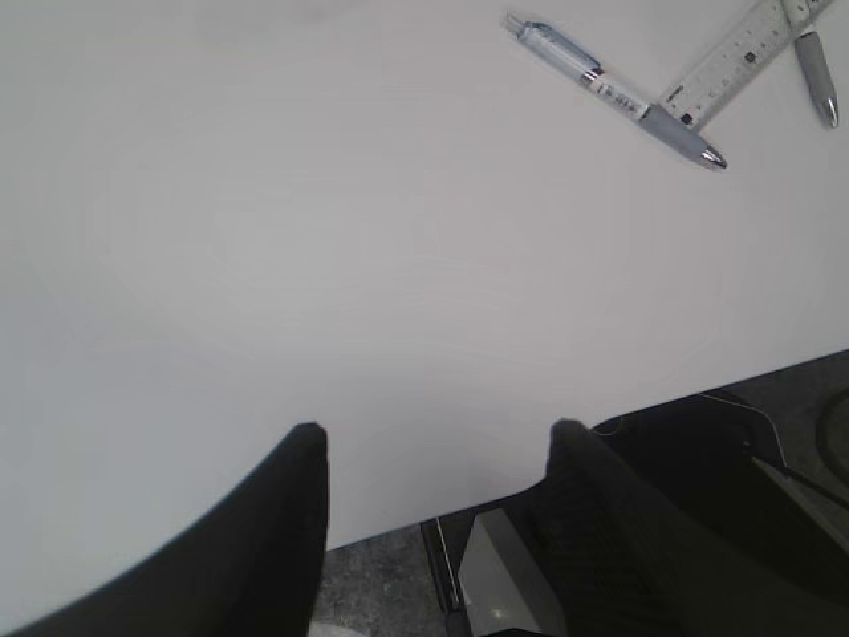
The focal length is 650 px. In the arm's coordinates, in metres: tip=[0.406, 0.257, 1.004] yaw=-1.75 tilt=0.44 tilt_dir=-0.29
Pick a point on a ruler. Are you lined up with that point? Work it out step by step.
Ruler: at (774, 23)
Where the gripper would land: (408, 384)
Gap right in the picture ≈ 0.207 m
Gap up in the picture ≈ 0.207 m
Picture right, in the arm's axes = (cos(yaw), sin(yaw)) = (cos(-1.75), sin(-1.75)) = (-0.178, -0.984)
Picture up, in the arm's axes = (-sin(yaw), cos(yaw)) = (0.984, -0.178)
Move = gap right · picture right + gap up · picture up = 0.207 · (-0.178, -0.984) + 0.207 · (0.984, -0.178) = (0.167, -0.241) m
New position = tip + move = (0.406, 0.257) + (0.167, -0.241) = (0.573, 0.016) m
Distance to move = √(0.167² + (-0.241)²) = 0.293 m
Lined up (within 0.02 m)? 0.293 ≥ 0.02, so no
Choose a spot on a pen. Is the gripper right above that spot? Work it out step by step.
Pen: at (537, 36)
Where the gripper would land: (408, 384)
Gap right in the picture ≈ 0.071 m
Gap up in the picture ≈ 0.194 m
Picture right, in the arm's axes = (cos(yaw), sin(yaw)) = (cos(-1.75), sin(-1.75)) = (-0.178, -0.984)
Picture up, in the arm's axes = (-sin(yaw), cos(yaw)) = (0.984, -0.178)
Move = gap right · picture right + gap up · picture up = 0.071 · (-0.178, -0.984) + 0.194 · (0.984, -0.178) = (0.178, -0.104) m
New position = tip + move = (0.406, 0.257) + (0.178, -0.104) = (0.584, 0.153) m
Distance to move = √(0.178² + (-0.104)²) = 0.206 m
Lined up (within 0.02 m)? 0.206 ≥ 0.02, so no
